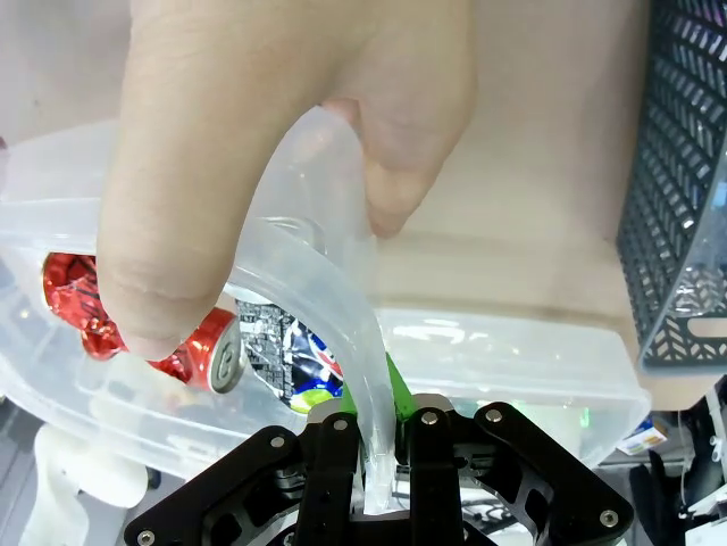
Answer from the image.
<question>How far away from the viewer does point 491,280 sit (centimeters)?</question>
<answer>38.2</answer>
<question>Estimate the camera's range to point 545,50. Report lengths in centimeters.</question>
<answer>22.9</answer>
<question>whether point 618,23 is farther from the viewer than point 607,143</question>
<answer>No</answer>
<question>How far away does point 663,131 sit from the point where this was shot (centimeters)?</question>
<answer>20.6</answer>
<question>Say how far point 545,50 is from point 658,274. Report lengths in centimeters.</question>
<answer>16.8</answer>
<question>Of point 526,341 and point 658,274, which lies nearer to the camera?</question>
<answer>point 658,274</answer>
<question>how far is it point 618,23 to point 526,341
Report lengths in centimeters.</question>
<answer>30.2</answer>
